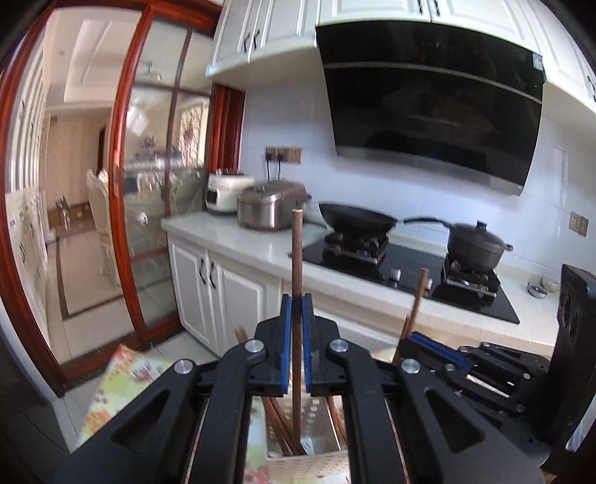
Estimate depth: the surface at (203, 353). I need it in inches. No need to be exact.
49
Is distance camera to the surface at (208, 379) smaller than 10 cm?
yes
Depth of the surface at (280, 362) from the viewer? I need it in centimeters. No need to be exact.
8
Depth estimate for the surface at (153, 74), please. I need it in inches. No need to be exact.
33
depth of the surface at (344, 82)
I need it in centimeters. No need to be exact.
74
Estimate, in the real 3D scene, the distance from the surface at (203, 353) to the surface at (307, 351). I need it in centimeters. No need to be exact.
145
